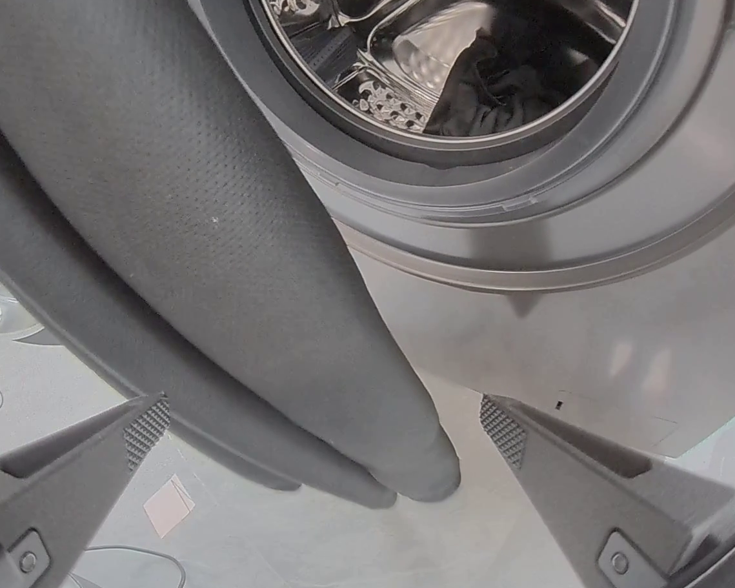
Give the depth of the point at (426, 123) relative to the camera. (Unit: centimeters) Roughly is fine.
43 cm
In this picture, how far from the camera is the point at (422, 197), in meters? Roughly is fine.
0.24 m
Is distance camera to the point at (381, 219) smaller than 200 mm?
no
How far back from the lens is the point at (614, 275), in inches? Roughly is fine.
7 in
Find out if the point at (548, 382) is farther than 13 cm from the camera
yes
